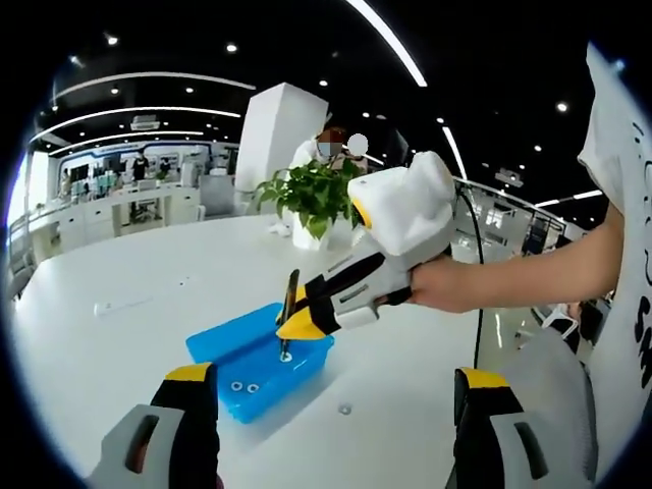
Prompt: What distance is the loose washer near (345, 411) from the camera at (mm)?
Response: 227

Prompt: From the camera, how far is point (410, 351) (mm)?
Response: 350

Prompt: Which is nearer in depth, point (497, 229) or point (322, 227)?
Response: point (322, 227)

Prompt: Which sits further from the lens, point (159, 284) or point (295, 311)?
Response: point (159, 284)

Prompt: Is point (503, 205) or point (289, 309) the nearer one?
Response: point (289, 309)

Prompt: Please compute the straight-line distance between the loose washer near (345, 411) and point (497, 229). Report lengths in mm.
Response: 5868

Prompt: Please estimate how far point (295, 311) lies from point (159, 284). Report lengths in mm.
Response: 414

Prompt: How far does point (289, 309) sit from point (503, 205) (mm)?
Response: 6110

